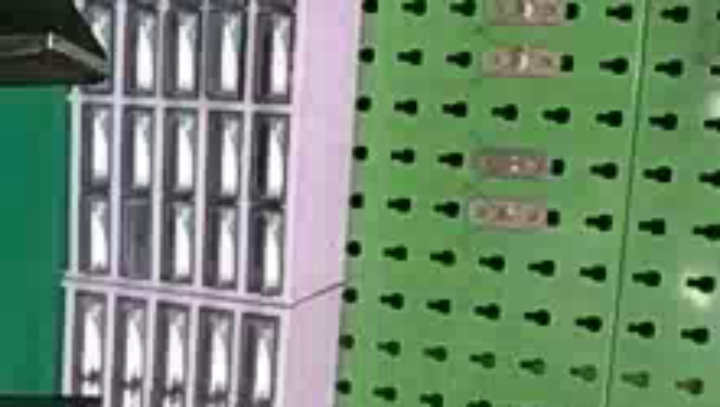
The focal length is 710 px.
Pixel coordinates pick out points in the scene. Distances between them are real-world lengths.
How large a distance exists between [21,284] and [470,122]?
435 millimetres

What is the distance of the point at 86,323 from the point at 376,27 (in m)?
0.400

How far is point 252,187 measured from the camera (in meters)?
0.604

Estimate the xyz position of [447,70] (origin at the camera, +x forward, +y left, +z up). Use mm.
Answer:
(708, -89, 133)

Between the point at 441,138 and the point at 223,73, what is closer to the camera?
the point at 223,73

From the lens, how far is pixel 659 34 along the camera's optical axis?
2.130 feet

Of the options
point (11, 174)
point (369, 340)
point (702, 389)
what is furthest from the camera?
point (369, 340)

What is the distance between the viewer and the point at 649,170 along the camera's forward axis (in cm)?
67.4

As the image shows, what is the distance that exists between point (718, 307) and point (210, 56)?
0.514 m

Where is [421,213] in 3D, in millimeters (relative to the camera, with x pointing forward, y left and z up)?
(720, -64, -11)

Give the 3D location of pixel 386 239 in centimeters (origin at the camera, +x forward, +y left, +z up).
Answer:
(73.2, -2.8, -3.8)

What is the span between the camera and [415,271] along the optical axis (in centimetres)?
72.3

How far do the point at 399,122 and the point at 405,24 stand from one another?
9.8 cm

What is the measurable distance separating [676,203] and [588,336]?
15.3 centimetres

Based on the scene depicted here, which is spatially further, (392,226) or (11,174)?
(392,226)

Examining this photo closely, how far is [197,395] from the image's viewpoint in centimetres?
62.0

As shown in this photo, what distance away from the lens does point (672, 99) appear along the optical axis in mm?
647

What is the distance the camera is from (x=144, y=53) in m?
0.628

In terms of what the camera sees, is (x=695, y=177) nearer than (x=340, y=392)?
Yes

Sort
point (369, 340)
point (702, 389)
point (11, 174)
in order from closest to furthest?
point (11, 174) < point (702, 389) < point (369, 340)

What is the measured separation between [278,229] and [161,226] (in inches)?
4.32

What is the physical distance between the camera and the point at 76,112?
652mm

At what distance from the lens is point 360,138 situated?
28.97 inches
